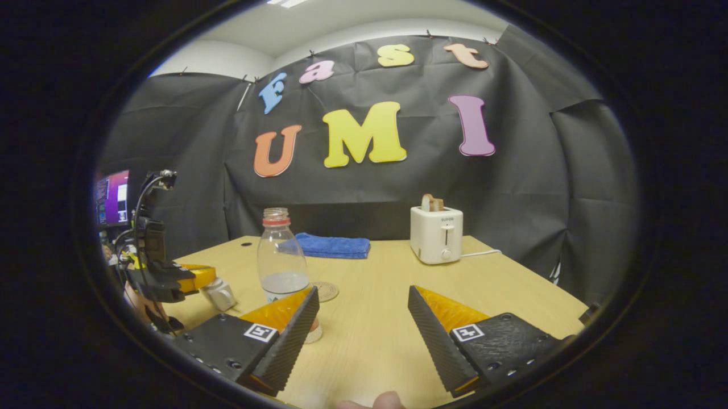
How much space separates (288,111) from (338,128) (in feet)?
1.207

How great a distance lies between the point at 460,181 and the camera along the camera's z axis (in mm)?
538

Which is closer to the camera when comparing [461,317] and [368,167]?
[461,317]

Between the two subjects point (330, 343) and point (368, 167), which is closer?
point (330, 343)

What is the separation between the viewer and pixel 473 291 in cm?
28.3

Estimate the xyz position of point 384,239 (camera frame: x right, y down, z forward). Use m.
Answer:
(0.090, 0.073, 0.692)

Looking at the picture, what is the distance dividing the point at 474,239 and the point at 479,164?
28.5 centimetres

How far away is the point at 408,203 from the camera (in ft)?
2.044

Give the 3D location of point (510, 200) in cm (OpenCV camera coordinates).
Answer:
(49.4, -8.0, 46.7)

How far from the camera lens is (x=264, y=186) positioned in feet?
2.633

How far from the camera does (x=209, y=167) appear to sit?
770mm

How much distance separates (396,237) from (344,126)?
21.29 inches

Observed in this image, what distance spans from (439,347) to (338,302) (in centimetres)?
26.4

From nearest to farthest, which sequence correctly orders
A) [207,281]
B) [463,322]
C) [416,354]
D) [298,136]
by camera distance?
[463,322] < [416,354] < [207,281] < [298,136]

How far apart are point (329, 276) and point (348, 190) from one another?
38.7cm

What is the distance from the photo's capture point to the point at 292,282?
0.172 meters

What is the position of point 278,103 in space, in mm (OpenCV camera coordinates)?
(-453, -745, 765)

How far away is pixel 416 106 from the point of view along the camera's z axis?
1.813 ft

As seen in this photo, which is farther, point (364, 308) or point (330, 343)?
point (364, 308)

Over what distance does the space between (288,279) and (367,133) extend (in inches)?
25.76

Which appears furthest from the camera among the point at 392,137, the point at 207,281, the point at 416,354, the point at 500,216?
the point at 392,137

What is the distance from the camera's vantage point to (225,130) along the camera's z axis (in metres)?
0.814

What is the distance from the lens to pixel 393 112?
590 mm
